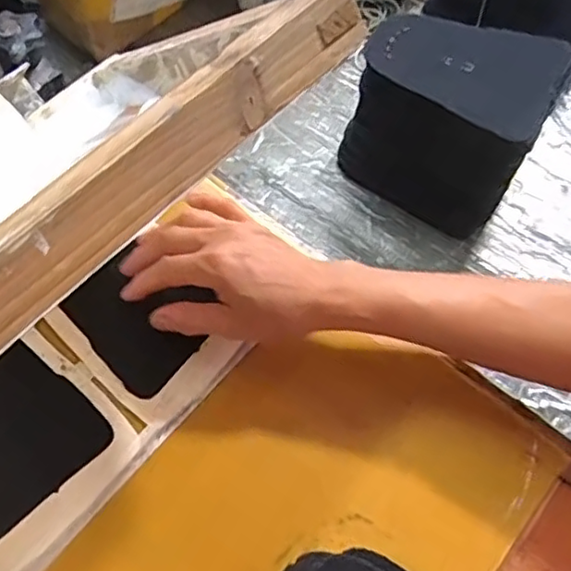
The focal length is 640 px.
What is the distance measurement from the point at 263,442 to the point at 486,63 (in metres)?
0.320

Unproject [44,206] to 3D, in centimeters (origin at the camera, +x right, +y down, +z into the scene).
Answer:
(-9.0, -3.0, 23.1)

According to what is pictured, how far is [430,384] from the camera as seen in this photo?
44.4 cm

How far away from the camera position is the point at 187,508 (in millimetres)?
377

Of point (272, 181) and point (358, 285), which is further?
point (272, 181)

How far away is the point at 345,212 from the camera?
0.566 meters

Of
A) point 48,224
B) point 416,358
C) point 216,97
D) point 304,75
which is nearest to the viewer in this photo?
point 48,224

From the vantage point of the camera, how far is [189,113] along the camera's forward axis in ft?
0.833

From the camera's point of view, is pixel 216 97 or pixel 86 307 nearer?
pixel 216 97

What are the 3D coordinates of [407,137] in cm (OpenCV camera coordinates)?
(9.5, -11.8, 51.3)

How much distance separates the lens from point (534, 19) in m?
0.589

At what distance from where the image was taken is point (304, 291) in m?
0.397

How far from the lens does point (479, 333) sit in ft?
1.294

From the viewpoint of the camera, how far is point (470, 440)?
43.5 centimetres

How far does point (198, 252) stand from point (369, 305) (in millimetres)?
109

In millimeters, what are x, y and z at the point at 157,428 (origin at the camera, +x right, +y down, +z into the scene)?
(-85, 94, 422)

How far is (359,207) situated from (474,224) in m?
0.096

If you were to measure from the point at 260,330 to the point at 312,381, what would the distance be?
64mm

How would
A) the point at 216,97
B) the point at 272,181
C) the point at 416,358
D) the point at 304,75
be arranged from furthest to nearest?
the point at 272,181 → the point at 416,358 → the point at 304,75 → the point at 216,97

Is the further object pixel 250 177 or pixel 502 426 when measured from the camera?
pixel 250 177

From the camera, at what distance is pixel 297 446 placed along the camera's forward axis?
41.0 centimetres

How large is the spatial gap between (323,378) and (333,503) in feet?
0.265

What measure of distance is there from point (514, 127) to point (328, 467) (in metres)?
0.267
